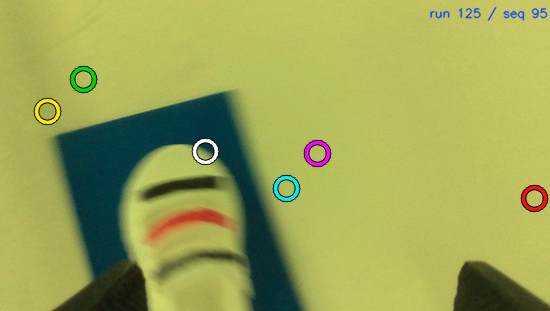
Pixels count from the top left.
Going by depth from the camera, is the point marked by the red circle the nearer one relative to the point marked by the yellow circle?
no
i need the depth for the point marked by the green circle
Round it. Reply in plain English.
The camera sees the point marked by the green circle at a depth of 31 centimeters.
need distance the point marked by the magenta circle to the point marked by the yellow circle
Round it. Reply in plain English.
The actual distance between the point marked by the magenta circle and the point marked by the yellow circle is close to 16 centimeters.
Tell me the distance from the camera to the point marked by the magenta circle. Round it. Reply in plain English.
The camera's distance to the point marked by the magenta circle comes out to 32 centimeters.
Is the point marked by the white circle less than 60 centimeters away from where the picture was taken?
yes
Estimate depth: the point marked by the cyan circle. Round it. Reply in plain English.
The range from the camera to the point marked by the cyan circle is 31 centimeters.
